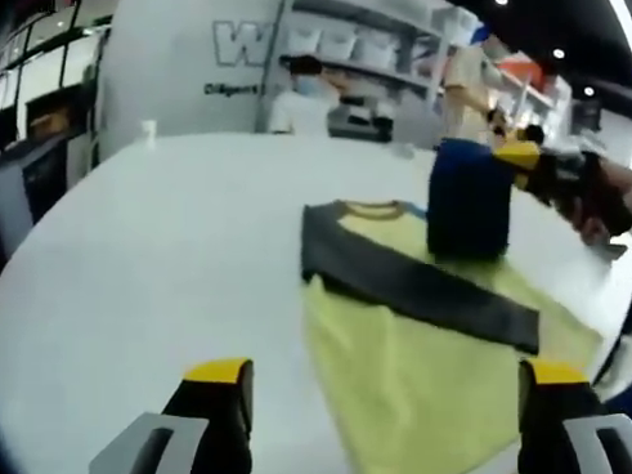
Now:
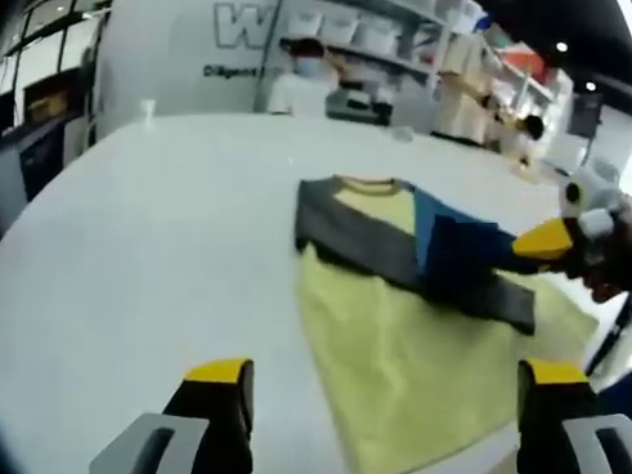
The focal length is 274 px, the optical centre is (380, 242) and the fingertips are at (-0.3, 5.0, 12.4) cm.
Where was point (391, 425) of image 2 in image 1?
[399, 451]
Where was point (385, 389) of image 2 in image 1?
[392, 417]
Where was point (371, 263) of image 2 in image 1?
[377, 291]
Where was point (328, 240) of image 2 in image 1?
[335, 270]
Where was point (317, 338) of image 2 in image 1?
[325, 369]
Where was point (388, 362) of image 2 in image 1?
[395, 391]
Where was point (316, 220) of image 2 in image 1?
[321, 250]
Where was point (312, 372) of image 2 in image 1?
[321, 402]
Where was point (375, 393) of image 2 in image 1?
[382, 421]
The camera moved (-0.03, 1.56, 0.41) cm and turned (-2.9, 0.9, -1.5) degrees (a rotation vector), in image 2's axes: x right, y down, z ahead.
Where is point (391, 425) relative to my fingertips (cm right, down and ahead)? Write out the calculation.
Match in image 1: (399, 451)
Lens distortion: too large to triangulate
Depth ≈ 15.0 cm
Right of the camera ≈ 0.8 cm
Down from the camera ≈ 12.0 cm
From the fingertips = (right, down, depth) - fingertips = (0.8, 12.0, 15.0) - (-0.3, 5.0, 12.4) = (1.1, 7.0, 2.6) cm
If I closed now, would that point be between the fingertips? no
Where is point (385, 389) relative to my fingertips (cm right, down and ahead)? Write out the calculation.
Match in image 1: (392, 417)
Lens distortion: too large to triangulate
Depth ≈ 17.3 cm
Right of the camera ≈ 0.4 cm
Down from the camera ≈ 10.3 cm
From the fingertips = (right, down, depth) - fingertips = (0.4, 10.3, 17.3) - (-0.3, 5.0, 12.4) = (0.7, 5.3, 4.9) cm
If I closed now, would that point be between the fingertips? no
